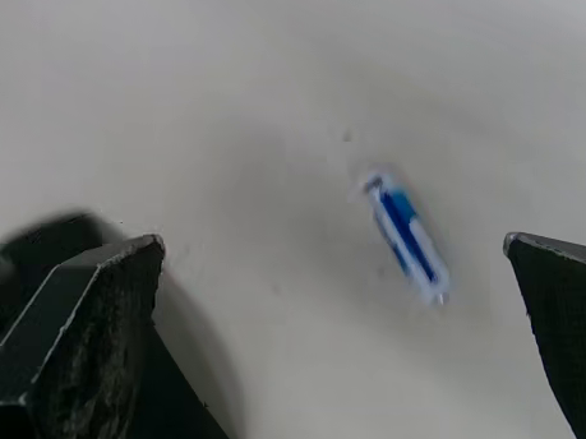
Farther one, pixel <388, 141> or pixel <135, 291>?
pixel <388, 141>
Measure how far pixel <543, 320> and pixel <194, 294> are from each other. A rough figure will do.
0.11 meters
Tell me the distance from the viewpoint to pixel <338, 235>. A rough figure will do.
0.17 meters
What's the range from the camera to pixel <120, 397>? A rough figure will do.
0.07 meters
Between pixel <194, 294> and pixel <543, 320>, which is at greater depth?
pixel <194, 294>
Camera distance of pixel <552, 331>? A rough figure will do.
0.08 meters
